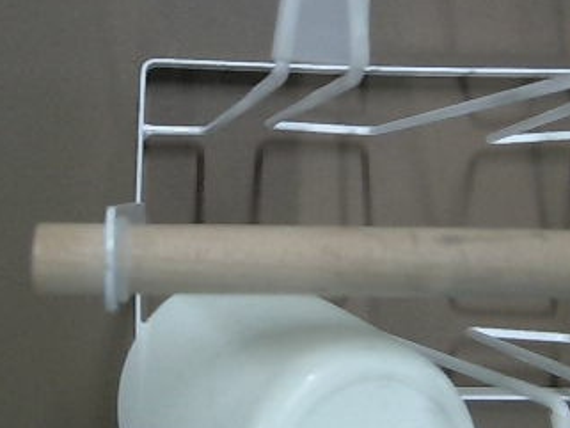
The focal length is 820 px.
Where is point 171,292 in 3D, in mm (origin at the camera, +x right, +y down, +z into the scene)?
(-22, 15, 157)

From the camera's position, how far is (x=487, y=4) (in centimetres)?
33.9

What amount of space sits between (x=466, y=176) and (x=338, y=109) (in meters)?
0.059

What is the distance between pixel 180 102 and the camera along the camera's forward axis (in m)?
0.324

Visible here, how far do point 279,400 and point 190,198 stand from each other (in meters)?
0.165

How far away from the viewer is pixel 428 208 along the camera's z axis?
33.7cm

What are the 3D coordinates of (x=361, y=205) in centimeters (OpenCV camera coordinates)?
(3.0, -0.4, 33.4)

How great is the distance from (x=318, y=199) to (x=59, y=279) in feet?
0.622

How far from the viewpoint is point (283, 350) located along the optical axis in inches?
7.19

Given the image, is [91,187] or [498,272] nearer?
[498,272]

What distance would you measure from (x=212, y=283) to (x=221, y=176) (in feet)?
0.569

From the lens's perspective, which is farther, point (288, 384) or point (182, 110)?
point (182, 110)

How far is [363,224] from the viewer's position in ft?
1.095

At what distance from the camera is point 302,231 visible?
0.159m

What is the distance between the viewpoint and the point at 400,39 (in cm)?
33.5

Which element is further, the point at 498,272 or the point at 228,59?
the point at 228,59

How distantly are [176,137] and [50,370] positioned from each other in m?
0.105

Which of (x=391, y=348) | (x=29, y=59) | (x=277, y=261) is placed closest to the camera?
(x=277, y=261)

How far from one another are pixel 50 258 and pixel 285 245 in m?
0.044

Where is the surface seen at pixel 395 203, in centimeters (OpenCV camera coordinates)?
(4.4, -0.5, 33.5)

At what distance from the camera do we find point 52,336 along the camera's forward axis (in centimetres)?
32.3

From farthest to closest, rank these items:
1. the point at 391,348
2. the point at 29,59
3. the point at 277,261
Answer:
1. the point at 29,59
2. the point at 391,348
3. the point at 277,261

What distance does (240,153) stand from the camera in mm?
327
